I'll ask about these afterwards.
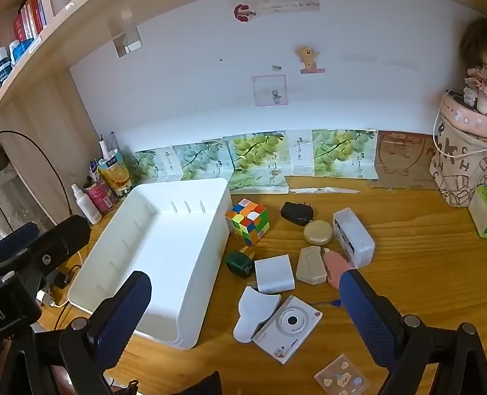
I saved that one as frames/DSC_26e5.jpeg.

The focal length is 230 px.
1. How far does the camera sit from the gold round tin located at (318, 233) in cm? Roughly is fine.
40
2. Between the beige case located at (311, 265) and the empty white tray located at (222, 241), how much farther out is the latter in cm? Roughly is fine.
7
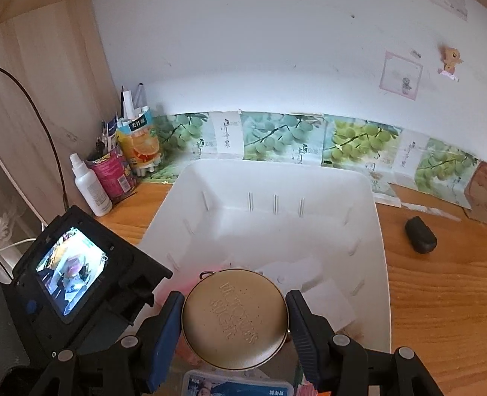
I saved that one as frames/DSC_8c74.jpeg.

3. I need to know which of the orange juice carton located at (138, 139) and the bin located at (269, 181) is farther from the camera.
orange juice carton
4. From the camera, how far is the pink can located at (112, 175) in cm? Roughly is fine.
39
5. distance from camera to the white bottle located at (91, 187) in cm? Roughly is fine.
36
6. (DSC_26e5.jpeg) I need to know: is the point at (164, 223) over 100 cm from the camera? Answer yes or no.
No
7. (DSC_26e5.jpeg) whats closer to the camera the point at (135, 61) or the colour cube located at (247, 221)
colour cube located at (247, 221)
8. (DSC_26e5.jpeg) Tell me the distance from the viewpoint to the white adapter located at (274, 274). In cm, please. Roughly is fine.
35
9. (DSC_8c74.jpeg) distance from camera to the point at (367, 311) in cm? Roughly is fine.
18
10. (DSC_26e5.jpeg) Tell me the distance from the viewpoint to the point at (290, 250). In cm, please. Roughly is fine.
41
